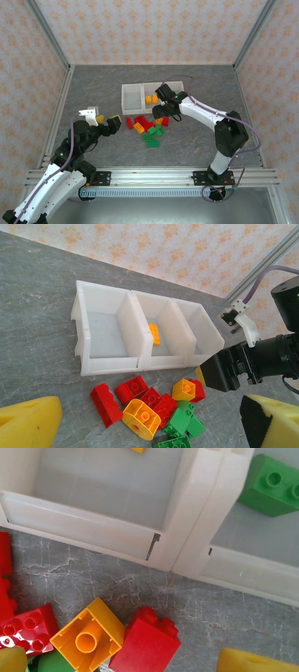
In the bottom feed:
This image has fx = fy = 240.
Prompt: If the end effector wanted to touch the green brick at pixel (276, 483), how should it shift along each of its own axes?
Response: Move 3.5 inches right, 2.3 inches up and 3.0 inches forward.

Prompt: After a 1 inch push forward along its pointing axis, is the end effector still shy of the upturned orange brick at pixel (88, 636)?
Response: Yes.

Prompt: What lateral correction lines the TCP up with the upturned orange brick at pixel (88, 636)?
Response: Should be 0.8 inches left.

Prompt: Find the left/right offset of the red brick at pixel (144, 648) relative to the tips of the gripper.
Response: Roughly 0.6 inches right.

